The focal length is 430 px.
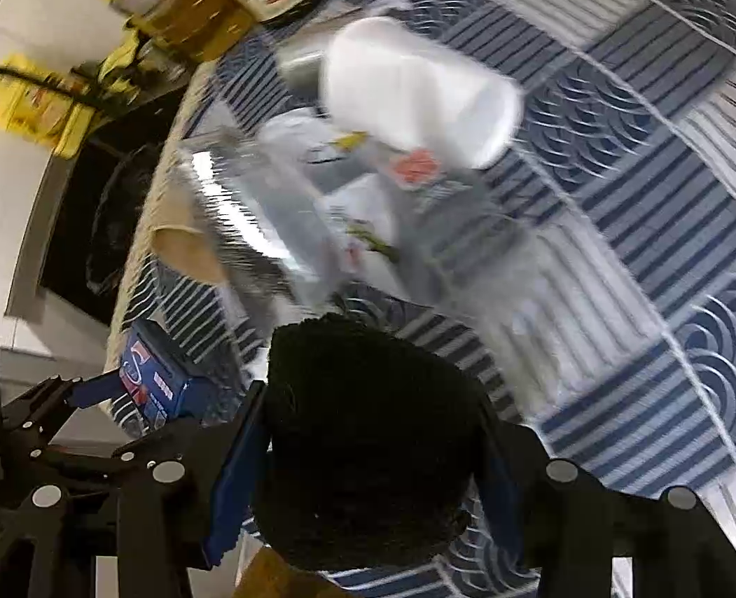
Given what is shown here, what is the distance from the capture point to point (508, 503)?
0.244 feet

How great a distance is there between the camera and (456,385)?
0.112m

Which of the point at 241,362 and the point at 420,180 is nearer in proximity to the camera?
the point at 420,180

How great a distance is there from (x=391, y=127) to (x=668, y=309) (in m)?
0.169

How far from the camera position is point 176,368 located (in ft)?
0.741

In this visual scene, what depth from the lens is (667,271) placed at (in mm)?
161

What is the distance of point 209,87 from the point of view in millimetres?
401

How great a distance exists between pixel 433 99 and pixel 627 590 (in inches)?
9.77

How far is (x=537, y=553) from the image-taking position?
62 millimetres

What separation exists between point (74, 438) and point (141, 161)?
0.668 metres

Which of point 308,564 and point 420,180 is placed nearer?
point 308,564

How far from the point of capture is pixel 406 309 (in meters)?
0.229

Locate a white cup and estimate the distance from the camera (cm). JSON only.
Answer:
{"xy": [416, 93], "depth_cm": 19.2}

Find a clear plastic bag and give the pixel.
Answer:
[416,211]

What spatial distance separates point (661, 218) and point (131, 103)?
2.242 ft

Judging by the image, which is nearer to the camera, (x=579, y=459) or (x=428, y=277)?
(x=579, y=459)

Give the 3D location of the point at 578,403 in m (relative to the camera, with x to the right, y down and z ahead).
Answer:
(0.094, 0.047, 0.173)

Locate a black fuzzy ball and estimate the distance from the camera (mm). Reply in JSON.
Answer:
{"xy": [367, 442], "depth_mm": 102}

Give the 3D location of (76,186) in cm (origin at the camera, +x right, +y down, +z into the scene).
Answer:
(-55.0, -20.8, 65.8)

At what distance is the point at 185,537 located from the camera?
0.206 feet
